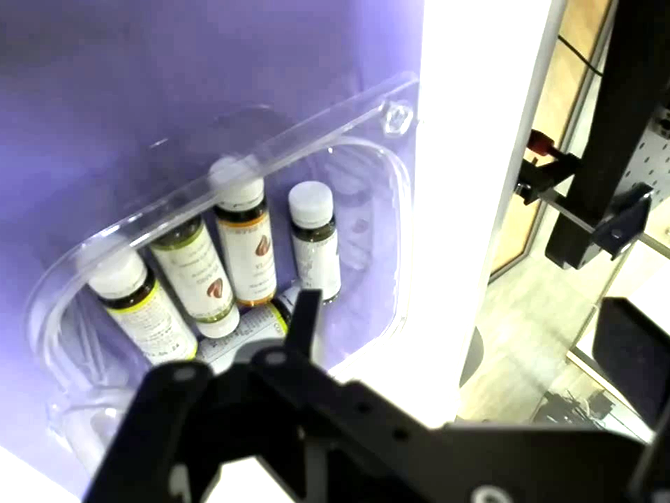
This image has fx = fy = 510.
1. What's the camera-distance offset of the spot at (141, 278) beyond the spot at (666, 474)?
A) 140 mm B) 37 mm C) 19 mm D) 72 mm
A
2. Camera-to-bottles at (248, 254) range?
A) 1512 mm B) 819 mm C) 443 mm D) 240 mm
D
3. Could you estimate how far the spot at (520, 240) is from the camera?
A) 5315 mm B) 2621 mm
B
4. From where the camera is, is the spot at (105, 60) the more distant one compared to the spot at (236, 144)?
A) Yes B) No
B
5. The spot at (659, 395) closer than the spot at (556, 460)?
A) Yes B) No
B
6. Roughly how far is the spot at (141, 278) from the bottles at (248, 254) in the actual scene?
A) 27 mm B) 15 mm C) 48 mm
C
